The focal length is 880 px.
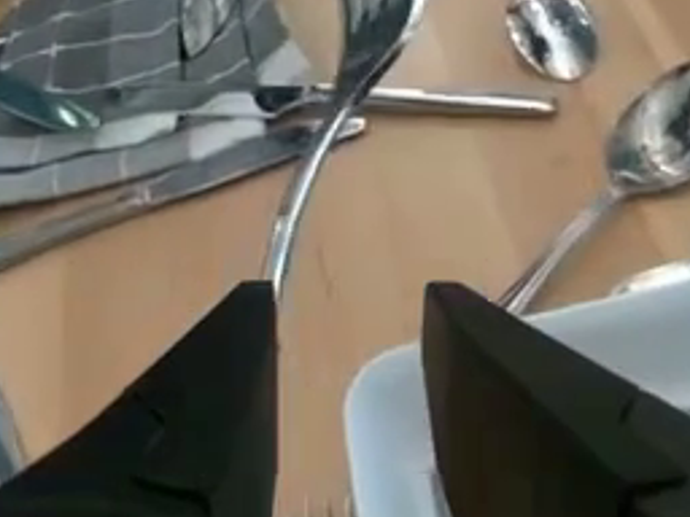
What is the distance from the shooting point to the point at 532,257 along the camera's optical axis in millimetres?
343

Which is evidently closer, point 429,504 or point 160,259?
point 429,504

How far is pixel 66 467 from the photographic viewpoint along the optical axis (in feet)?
0.204

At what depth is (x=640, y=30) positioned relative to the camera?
39.7cm

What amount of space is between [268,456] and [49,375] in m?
0.297

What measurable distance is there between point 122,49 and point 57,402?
0.205 metres

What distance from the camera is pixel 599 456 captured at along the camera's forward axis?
6.8 centimetres

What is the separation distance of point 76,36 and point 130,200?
0.441 ft

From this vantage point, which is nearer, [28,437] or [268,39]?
[28,437]

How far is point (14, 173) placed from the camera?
421mm

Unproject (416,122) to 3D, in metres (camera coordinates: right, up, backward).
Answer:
(0.031, 0.062, -0.395)

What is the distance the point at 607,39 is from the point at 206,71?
0.192m

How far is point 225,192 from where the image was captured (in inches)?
15.61

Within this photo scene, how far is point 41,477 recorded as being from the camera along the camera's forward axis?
61 mm

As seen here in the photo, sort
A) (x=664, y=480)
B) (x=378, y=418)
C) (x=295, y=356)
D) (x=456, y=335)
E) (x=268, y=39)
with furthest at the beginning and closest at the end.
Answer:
(x=268, y=39) → (x=295, y=356) → (x=378, y=418) → (x=456, y=335) → (x=664, y=480)

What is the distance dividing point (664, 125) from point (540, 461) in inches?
11.89

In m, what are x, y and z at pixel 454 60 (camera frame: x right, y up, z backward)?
(0.050, 0.094, -0.412)

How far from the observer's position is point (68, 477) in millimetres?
61

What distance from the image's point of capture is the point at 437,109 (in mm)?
393

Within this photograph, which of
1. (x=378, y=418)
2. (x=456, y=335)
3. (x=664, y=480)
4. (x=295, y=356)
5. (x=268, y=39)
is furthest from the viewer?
(x=268, y=39)

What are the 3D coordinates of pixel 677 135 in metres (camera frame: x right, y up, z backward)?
(0.127, 0.048, -0.346)

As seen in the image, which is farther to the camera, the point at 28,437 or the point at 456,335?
the point at 28,437

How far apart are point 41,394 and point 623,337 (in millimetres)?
225
